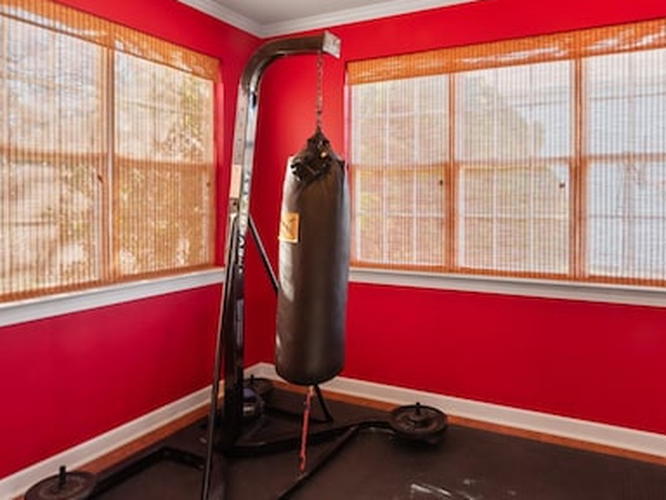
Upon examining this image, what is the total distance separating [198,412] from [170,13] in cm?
266

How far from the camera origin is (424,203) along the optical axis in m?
3.31

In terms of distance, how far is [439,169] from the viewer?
10.5ft

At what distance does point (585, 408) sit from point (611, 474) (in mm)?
393

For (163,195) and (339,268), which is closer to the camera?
(339,268)

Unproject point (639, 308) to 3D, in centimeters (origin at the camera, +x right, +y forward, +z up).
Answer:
(174, 260, -33)

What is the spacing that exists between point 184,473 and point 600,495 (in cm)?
213

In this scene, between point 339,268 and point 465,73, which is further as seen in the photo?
point 465,73

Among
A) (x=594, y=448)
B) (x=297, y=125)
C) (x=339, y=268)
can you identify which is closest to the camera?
(x=339, y=268)

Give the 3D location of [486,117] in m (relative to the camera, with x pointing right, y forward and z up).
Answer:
(1.01, 2.99, 0.87)

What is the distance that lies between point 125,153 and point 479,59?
89.3 inches

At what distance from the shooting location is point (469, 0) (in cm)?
295

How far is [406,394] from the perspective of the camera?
11.4ft

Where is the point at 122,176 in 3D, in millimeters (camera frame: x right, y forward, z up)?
(-1219, 2972, 448)

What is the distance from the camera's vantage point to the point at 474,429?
310 cm

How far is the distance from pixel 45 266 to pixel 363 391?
216 centimetres

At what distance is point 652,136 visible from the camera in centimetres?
249

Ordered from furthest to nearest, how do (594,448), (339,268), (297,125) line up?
(297,125), (594,448), (339,268)

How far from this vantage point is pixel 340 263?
2.36 metres

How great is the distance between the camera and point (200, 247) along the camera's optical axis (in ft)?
11.6

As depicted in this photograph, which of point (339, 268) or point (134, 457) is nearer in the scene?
point (339, 268)

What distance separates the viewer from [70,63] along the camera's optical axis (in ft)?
8.68

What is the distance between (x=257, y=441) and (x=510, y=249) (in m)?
1.90
